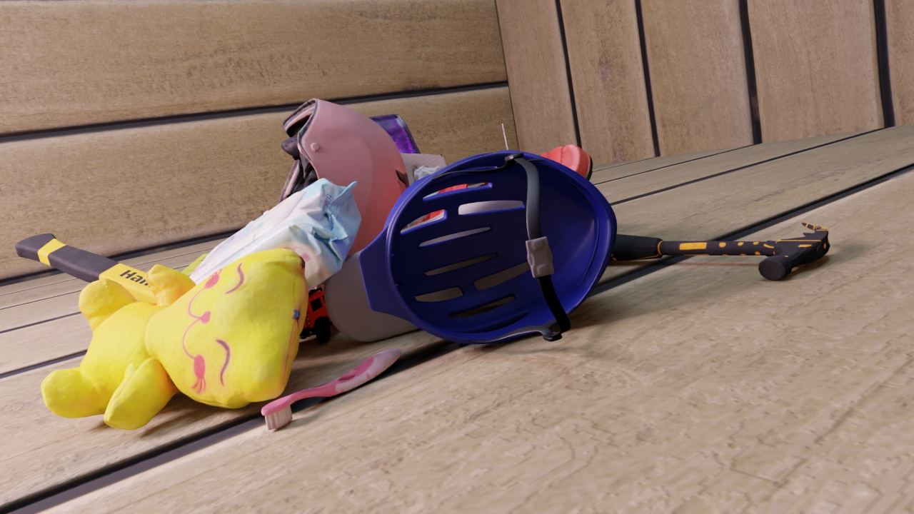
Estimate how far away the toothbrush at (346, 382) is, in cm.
46.7
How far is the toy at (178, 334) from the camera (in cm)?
49.7
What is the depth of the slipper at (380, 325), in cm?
64.1
